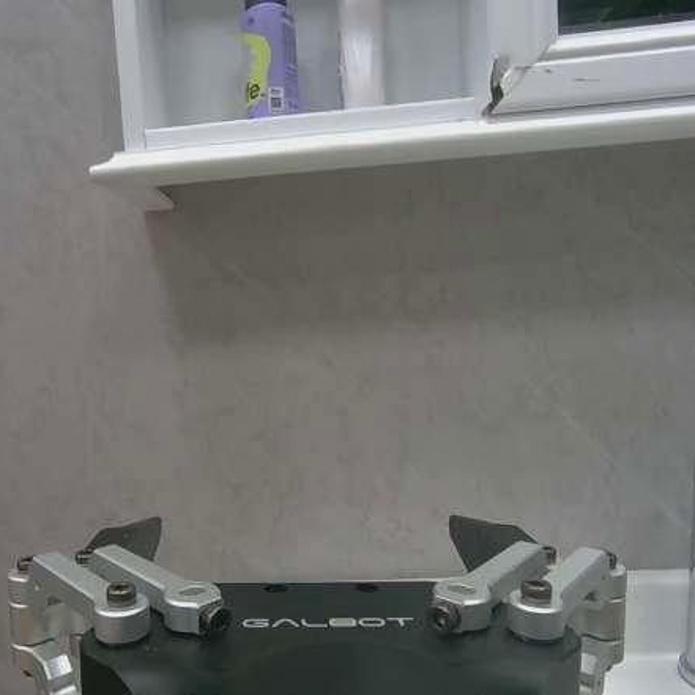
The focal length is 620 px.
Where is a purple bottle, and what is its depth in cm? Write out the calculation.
Location: (267, 22)
Endpoints: (249, 59), (294, 57)
Apparent size = sqrt((294 - 249)^2 + (59 - 57)^2) = 45 px
Real size: about 3.7 cm
Distance from the camera = focal length * real size / apparent size = 620 * 3.7 / 45 = 51.0 cm
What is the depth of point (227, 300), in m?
0.588
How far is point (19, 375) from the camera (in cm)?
61.6
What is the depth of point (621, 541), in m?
0.573
